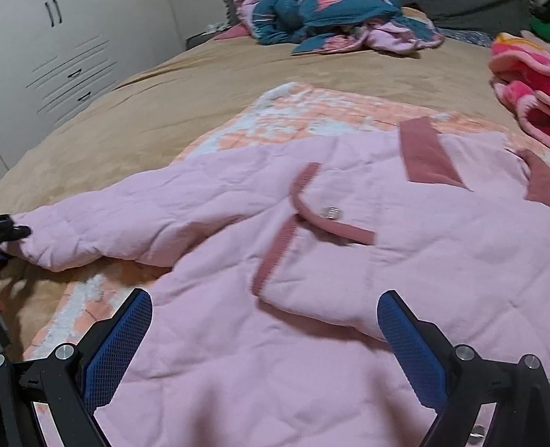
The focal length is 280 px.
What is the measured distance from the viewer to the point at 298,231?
0.217 meters

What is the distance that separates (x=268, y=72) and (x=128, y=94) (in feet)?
1.750

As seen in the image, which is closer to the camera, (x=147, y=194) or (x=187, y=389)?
(x=187, y=389)

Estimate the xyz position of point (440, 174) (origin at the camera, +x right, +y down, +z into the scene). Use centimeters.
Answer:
(17.5, -5.1, 25.4)

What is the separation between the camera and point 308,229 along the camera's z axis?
218mm

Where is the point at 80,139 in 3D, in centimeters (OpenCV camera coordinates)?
(-54.5, -23.3, 62.1)

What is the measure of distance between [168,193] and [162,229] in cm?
4.8

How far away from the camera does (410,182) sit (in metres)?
0.240

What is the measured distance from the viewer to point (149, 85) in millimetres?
863

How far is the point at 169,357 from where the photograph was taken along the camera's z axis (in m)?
0.169

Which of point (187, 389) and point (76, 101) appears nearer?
point (187, 389)

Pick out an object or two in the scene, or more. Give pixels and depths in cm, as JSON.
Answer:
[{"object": "bed", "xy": [185, 108], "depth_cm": 59.4}, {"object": "teal-and-pink patterned garment", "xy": [322, 3], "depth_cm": 74.8}, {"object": "metal snap", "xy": [331, 213], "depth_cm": 21.7}, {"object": "orange-and-white checked blanket", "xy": [313, 117], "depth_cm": 44.1}, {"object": "pink quilted jacket", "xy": [358, 281], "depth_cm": 17.0}]

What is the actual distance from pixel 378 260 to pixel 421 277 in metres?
0.032

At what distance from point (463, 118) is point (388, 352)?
44.8 centimetres

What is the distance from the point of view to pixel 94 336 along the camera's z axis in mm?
71

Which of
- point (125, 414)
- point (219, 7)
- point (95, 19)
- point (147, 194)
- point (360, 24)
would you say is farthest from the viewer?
point (219, 7)

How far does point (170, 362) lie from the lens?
167 mm

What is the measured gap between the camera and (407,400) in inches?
5.22
